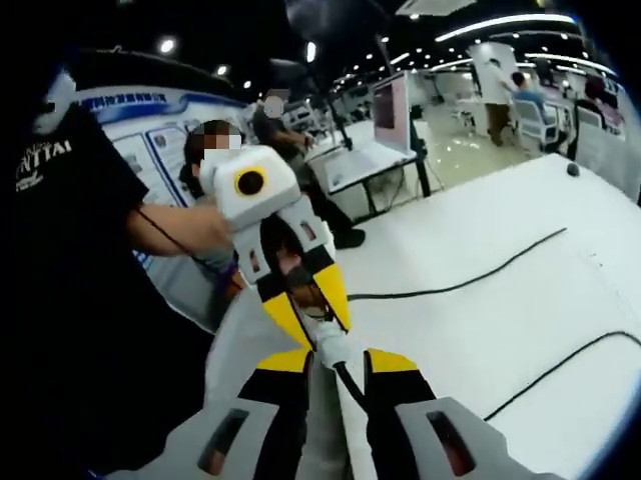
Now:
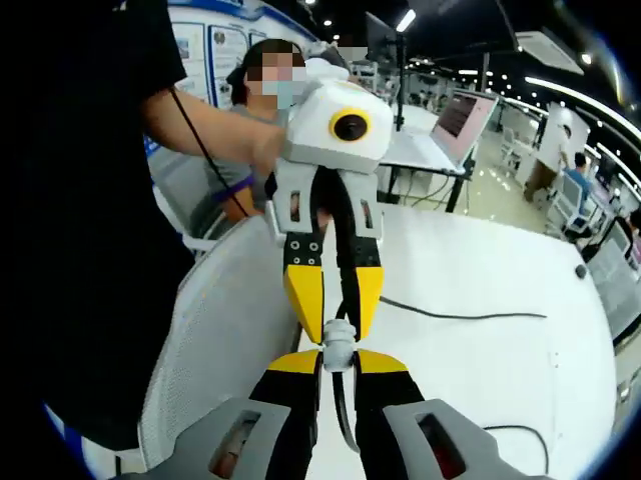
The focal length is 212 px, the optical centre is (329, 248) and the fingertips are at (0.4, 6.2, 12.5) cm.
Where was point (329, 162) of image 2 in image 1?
[261, 214]
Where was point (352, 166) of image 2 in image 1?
[278, 205]
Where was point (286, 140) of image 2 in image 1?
[223, 217]
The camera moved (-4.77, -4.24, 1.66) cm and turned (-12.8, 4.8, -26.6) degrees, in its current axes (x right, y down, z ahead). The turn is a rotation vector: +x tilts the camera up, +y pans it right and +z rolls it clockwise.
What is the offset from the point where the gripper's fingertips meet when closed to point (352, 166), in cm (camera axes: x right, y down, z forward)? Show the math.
Match in image 1: (278, 205)
Lens distortion: small
Corrected for the turn = (278, 205) rotated by (12.8, -4.8, 26.6) degrees = (293, 127)
Shift in x = 293 - 352 = -59 px
Pixels from centre = 293 - 329 = -36 px
Depth = (focal length × move right - pixels from centre × move ahead) / shift = (212 × (-4.77) - (-36) × 1.66) / (-59) = (-1011.24 - (-59.76)) / (-59) = -951.48 / (-59) = 16.1 cm
Right of the camera ≈ 1.8 cm
Down from the camera ≈ -6.6 cm
Offset = (right, down, depth) - fingertips = (1.8, -6.6, 16.1) - (0.4, 6.2, 12.5) = (1.4, -12.8, 3.6) cm
Would the fingertips close on that exact spot? no
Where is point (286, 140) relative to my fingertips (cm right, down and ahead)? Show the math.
Match in image 1: (223, 217)
Lens distortion: too large to triangulate
Depth ≈ 13.2 cm
Right of the camera ≈ -3.0 cm
Down from the camera ≈ -7.5 cm
Offset = (right, down, depth) - fingertips = (-3.0, -7.5, 13.2) - (0.4, 6.2, 12.5) = (-3.4, -13.7, 0.7) cm
Would the fingertips close on that exact spot? no
